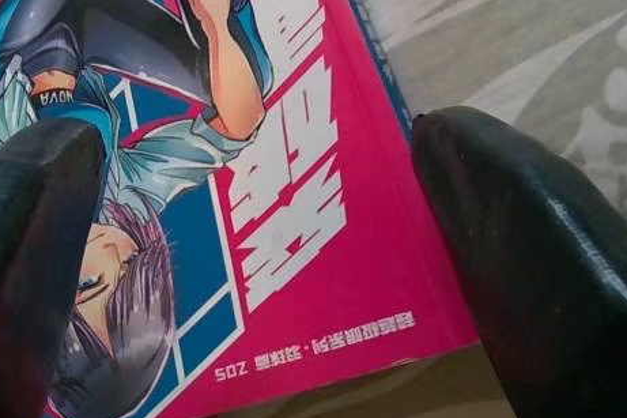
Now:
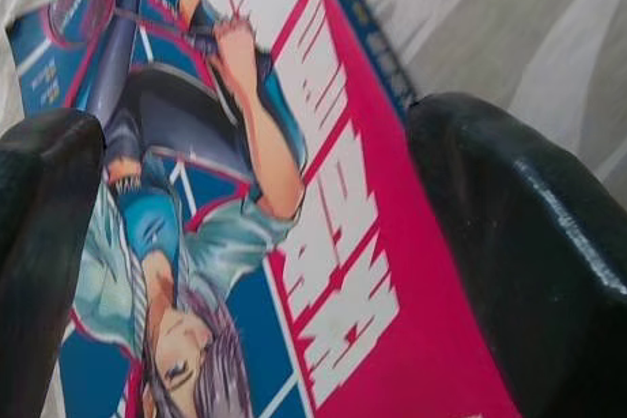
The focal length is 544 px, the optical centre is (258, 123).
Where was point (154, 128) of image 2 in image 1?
[98, 45]
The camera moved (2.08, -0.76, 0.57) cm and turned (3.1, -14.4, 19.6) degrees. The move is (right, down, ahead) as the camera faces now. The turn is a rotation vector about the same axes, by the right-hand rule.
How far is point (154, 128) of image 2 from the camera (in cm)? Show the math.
In image 1: (98, 45)
Lens distortion: small
Without the rotation = (98, 45) rotated by (-3.1, 14.4, -19.6) degrees = (226, 110)
Disparity in x = 226 - 154 = 72 px
Pixels from centre = 226 - 258 = -32 px
Depth = (focal length * move right - pixels from centre * move ahead) / disparity = (544 * 2.08 - (-32) * 0.57) / 72 = (1131.52 - (-18.24)) / 72 = 1149.76 / 72 = 16.0 cm
